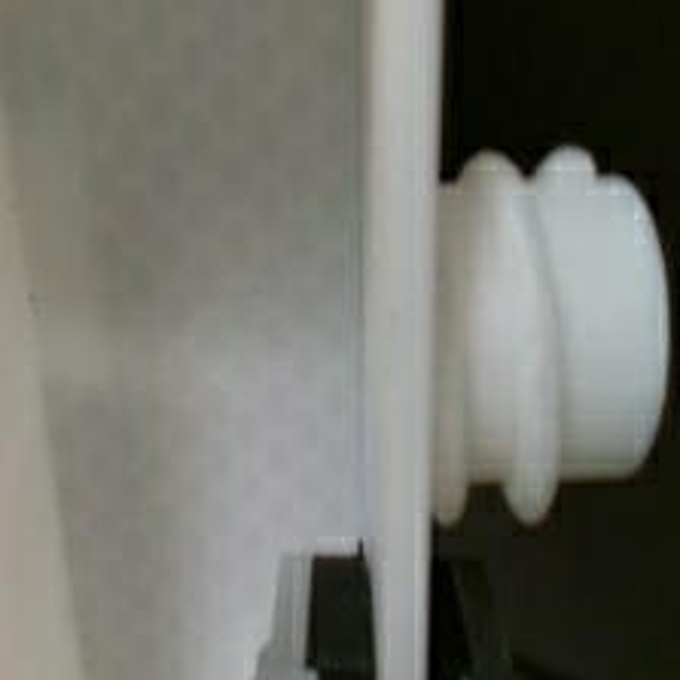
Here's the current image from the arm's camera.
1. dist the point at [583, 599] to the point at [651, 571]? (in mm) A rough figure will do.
Looks like 18 millimetres.
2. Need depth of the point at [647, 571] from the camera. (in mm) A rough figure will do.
About 128 millimetres from the camera.
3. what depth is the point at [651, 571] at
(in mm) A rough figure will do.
Its depth is about 128 millimetres.
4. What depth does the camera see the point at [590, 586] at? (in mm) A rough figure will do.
It's 130 millimetres away.
